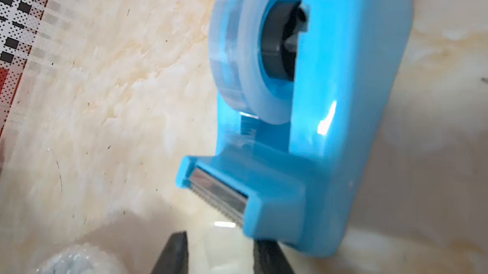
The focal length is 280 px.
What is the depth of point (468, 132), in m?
0.082
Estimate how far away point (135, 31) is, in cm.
26.2
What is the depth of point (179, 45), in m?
0.203
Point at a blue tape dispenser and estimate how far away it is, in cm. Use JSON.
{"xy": [310, 24], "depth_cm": 8.1}
